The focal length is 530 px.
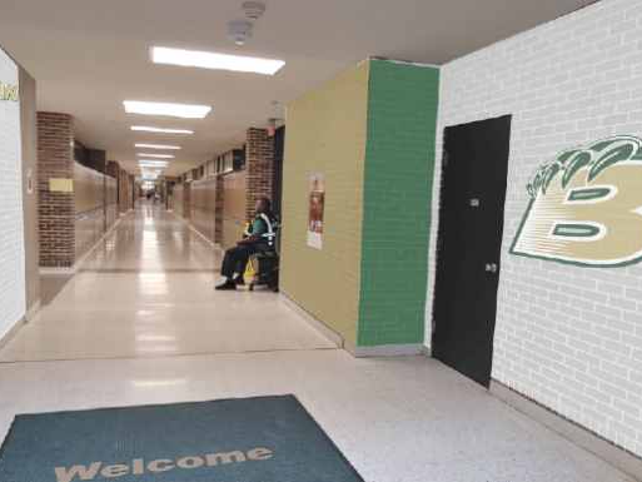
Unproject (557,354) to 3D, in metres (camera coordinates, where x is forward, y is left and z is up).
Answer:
(3.49, -1.56, -0.75)

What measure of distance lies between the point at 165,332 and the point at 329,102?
2999 millimetres

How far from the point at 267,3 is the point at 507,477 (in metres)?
3.22

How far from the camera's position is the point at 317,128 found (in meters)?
6.03

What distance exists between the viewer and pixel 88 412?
3.52 meters

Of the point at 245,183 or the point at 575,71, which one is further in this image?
the point at 245,183

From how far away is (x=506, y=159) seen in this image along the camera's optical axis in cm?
406

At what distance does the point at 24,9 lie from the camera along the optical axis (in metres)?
3.68

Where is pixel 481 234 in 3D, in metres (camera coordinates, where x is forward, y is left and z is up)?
(4.33, -1.31, 0.05)

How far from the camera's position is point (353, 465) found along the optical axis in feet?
9.82

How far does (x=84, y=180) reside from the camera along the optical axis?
1098 cm

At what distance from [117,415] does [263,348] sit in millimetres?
1820

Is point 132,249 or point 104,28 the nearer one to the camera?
point 104,28

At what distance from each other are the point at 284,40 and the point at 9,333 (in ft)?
12.3

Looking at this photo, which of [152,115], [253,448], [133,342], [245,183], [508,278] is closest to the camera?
[253,448]

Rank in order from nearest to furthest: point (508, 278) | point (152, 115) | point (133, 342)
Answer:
point (508, 278) < point (133, 342) < point (152, 115)

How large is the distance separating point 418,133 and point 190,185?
783 inches

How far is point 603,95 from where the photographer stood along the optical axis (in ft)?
10.4

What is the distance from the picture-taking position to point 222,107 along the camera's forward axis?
7.51 meters

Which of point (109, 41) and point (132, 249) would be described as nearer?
point (109, 41)

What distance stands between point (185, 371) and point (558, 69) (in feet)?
11.9

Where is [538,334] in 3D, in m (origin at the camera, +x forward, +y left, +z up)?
(3.66, -1.50, -0.65)

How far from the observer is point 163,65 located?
17.1ft
